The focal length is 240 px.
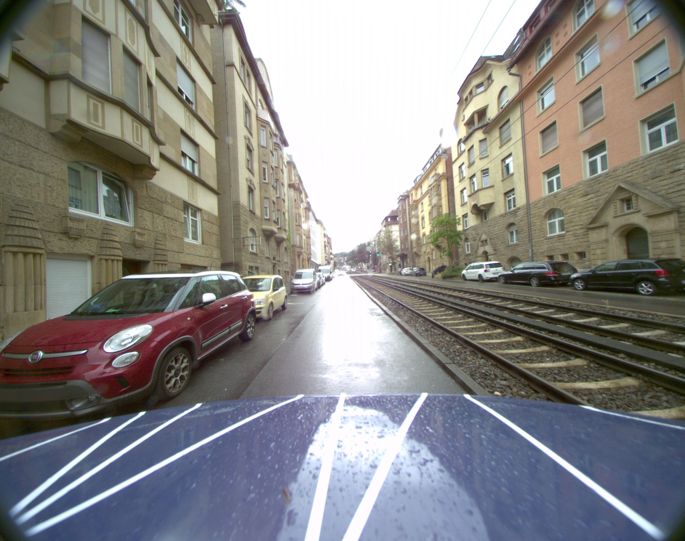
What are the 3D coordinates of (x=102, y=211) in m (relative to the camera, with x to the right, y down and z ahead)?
(-7.44, -1.91, 7.43)

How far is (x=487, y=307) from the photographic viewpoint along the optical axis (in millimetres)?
8999

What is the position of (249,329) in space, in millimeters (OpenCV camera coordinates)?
(-2242, 1348, 5730)

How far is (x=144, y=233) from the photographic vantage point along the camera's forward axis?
8.35 meters

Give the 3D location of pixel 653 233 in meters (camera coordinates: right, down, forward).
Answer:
(15.83, -2.04, 12.30)

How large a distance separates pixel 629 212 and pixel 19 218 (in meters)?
24.6

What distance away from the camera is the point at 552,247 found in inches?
729

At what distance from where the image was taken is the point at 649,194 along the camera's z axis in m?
12.5

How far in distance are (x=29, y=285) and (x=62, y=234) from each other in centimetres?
142

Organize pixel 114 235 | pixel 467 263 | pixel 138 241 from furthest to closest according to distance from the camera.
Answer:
pixel 467 263 > pixel 138 241 > pixel 114 235

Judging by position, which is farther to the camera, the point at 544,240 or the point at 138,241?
the point at 544,240

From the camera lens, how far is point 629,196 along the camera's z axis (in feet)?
43.7

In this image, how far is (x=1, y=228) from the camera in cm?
481

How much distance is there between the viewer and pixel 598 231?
1497cm

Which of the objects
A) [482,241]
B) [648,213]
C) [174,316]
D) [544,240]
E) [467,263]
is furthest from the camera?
[467,263]

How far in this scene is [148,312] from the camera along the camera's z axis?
4.51m

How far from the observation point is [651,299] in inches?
358

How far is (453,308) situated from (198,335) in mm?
8782

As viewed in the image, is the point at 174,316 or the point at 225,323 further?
the point at 225,323

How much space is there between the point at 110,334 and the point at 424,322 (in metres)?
6.74

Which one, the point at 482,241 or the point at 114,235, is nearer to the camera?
the point at 114,235

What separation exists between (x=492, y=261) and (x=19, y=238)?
90.9 feet

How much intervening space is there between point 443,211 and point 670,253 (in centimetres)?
2744
